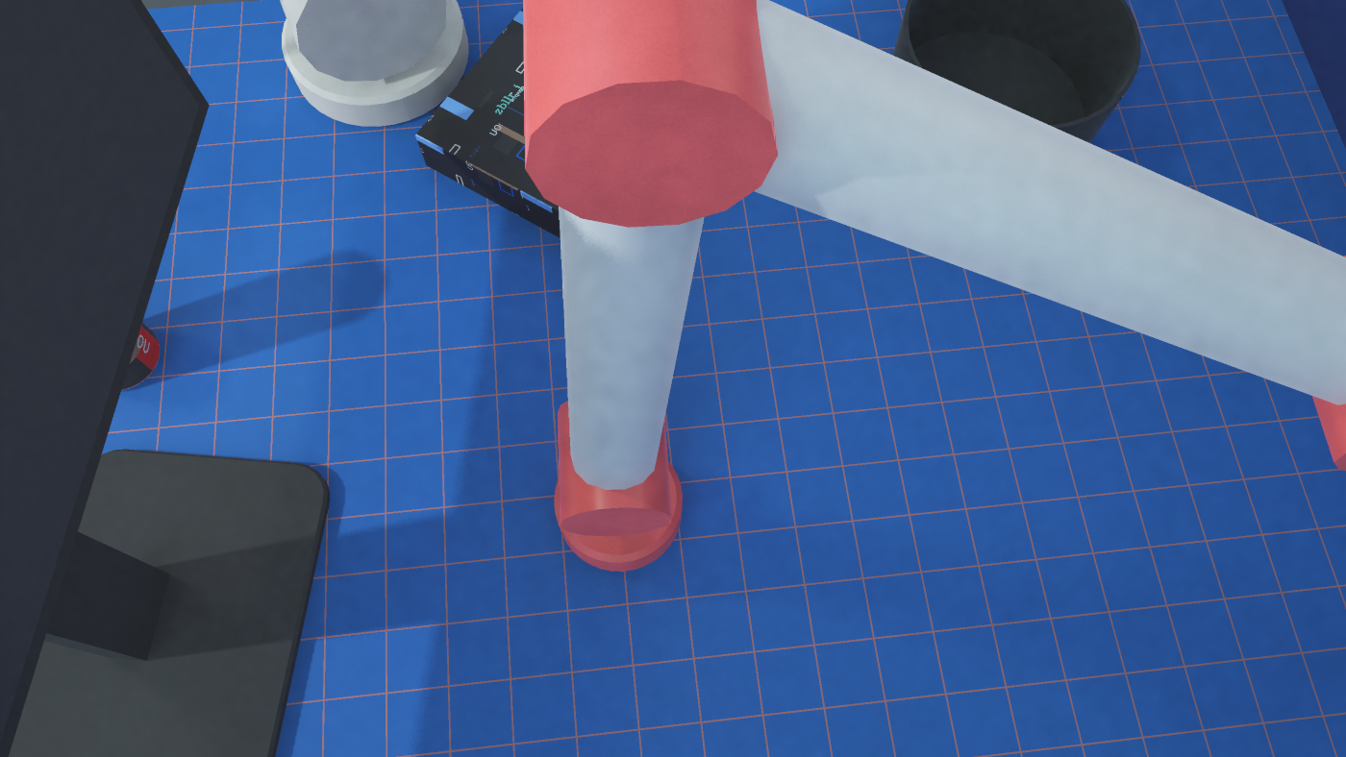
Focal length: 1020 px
How much further from the camera does the surface at (831,536) appear to be than the surface at (112,321)? 12.9 cm.
Give me the range from the camera to the surface at (1015,182). 28.9 cm.
Find the depth of the surface at (660,523). 59.6 cm.
